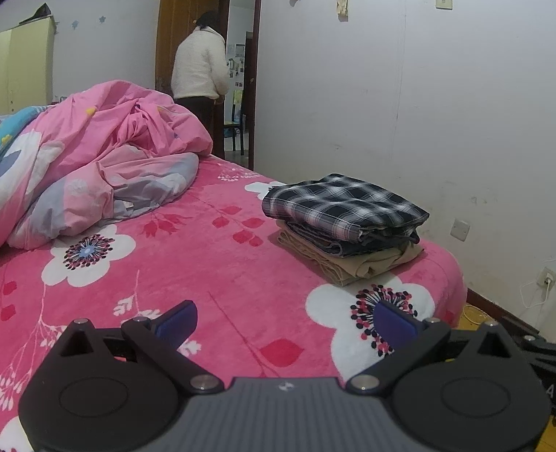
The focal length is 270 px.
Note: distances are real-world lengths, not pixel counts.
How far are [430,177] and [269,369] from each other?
1154mm

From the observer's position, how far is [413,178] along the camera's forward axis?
1.177 meters

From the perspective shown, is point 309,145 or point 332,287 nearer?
point 332,287

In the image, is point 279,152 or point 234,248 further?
point 279,152

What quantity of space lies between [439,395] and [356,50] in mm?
1526

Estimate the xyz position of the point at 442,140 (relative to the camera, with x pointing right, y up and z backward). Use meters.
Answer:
(0.726, 0.392, -1.007)

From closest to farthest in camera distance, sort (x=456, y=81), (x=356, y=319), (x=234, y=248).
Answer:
(x=356, y=319) < (x=234, y=248) < (x=456, y=81)

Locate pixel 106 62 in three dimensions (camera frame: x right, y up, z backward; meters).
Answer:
(-1.536, 1.489, -1.733)

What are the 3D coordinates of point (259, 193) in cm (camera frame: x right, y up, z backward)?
(-5.4, 9.6, -79.6)

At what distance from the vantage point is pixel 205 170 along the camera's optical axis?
98.6cm

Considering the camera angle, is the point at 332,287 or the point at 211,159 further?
the point at 211,159

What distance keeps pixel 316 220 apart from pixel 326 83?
4.229ft

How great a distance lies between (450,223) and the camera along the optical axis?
1.084 meters

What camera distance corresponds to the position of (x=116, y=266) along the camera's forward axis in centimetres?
47.0

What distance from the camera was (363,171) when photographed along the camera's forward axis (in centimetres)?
138.4

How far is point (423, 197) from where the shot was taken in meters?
1.165

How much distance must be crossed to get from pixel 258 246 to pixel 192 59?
145.8cm

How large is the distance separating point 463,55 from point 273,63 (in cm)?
124.1

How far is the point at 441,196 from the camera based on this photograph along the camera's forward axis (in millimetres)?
1087

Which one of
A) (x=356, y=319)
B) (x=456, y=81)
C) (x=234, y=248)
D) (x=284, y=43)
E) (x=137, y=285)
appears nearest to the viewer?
(x=356, y=319)

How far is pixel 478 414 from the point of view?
3.6 centimetres

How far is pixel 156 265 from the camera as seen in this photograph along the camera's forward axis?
18.83 inches

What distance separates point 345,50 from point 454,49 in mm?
596
